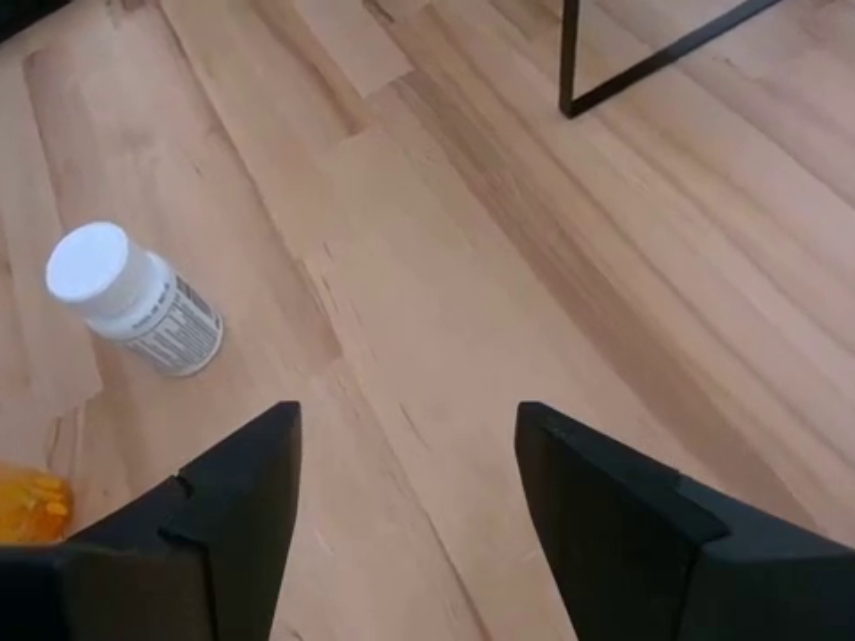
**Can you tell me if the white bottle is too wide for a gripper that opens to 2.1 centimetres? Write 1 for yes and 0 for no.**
1

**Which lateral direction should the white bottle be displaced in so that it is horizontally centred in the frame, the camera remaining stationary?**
right

